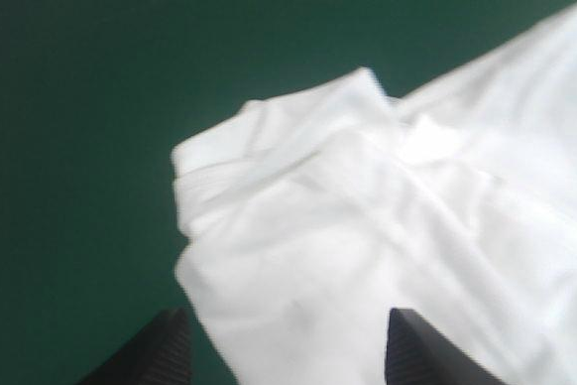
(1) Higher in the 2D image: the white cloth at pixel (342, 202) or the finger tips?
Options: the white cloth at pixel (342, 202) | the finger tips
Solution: the white cloth at pixel (342, 202)
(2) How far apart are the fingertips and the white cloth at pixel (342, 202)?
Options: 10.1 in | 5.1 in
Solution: 5.1 in
